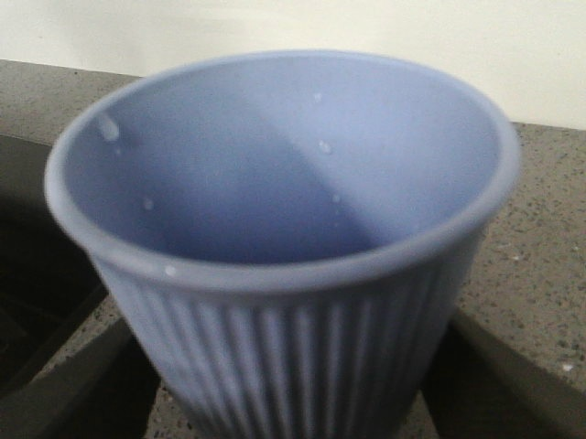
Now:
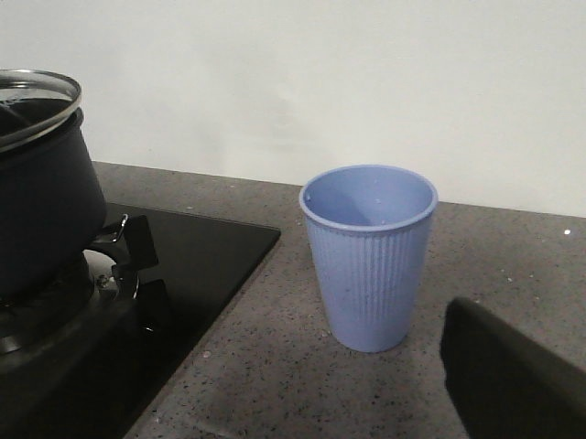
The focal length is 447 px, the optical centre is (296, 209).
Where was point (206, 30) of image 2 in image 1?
out of view
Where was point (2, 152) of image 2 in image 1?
out of view
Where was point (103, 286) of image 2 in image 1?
out of view
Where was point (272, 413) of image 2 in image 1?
out of view
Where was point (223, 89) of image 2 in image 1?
out of view
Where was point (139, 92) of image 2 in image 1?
out of view
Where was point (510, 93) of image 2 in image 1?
out of view
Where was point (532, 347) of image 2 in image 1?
on the gripper
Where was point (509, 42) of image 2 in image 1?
out of view
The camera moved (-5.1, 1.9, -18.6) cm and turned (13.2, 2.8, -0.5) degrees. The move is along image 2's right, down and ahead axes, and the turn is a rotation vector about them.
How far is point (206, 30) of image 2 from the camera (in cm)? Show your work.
Match in image 1: out of view, so can't triangulate
Estimated depth ≈ 47.9 cm
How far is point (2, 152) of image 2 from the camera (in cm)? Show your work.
Match in image 1: out of view, so can't triangulate
Estimated depth ≈ 24.2 cm
